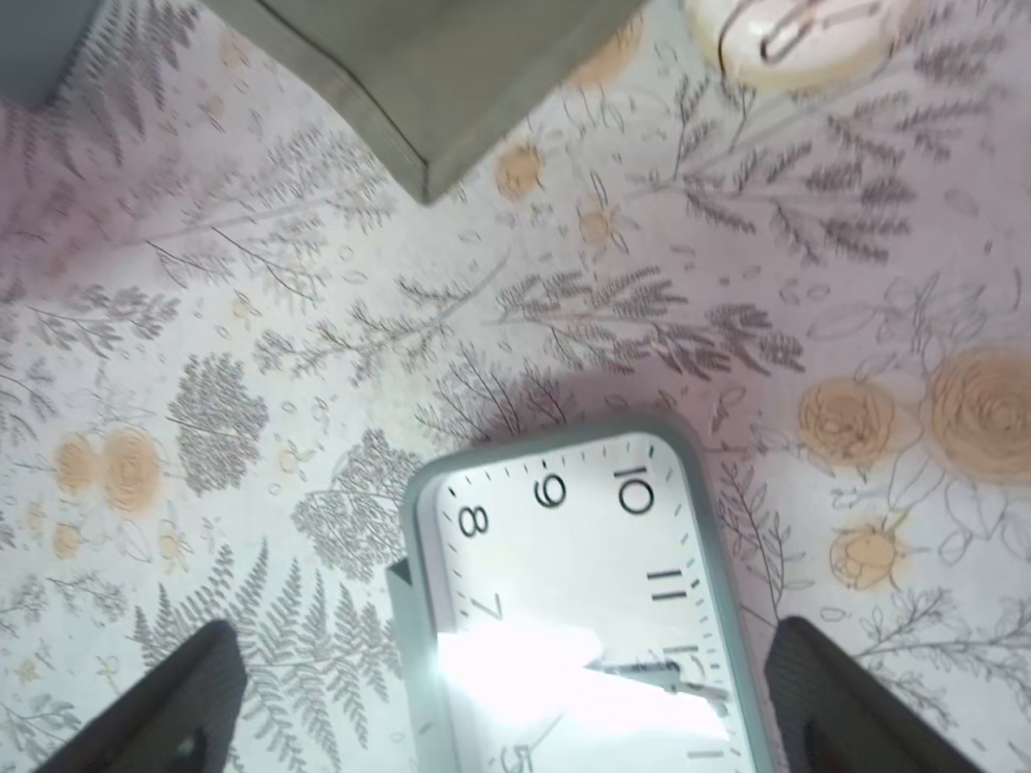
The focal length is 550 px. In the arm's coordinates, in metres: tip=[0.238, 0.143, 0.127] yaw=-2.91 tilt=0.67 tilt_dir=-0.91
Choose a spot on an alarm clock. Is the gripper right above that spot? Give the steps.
Alarm clock: at (579, 585)
Spot straight below the gripper: (592, 550)
Gap right in the image ~ -0.005 m
Gap up in the image ~ -0.011 m
Image right, in the arm's axes = (cos(yaw), sin(yaw)) = (cos(-2.91), sin(-2.91)) = (-0.973, -0.230)
Image up, in the arm's axes = (-sin(yaw), cos(yaw)) = (0.230, -0.973)
Move = gap right * image right + gap up * image up = -0.005 * (-0.973, -0.230) + (-0.011) * (0.230, -0.973) = (0.002, 0.012) m
Target = tip + move = (0.238, 0.143) + (0.002, 0.012) = (0.240, 0.155) m
Length of the move = sqrt(0.002**2 + 0.012**2) = 0.012 m
Lined up (within 0.02 m)? 0.012 < 0.02, so yes
